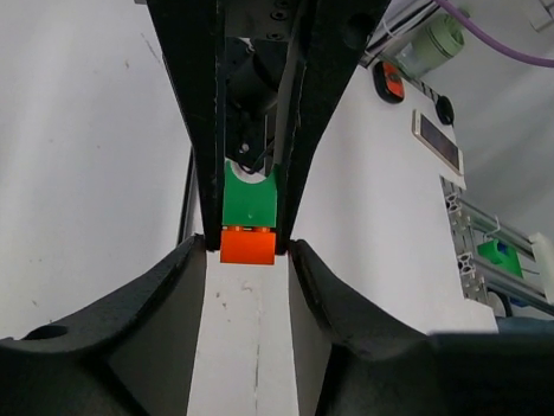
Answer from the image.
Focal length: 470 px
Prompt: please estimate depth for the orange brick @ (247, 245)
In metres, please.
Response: About 0.138 meters

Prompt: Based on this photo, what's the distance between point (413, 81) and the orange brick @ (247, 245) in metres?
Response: About 0.953 meters

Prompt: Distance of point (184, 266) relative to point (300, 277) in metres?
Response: About 0.029 meters

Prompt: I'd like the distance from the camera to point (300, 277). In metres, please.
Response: About 0.110 meters

